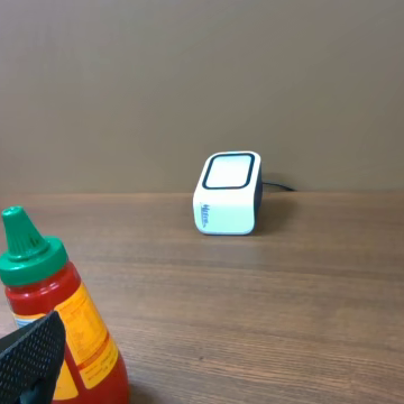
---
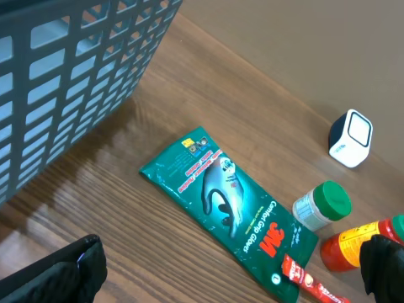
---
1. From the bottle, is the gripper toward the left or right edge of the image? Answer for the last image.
left
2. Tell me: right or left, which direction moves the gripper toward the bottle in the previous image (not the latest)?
left
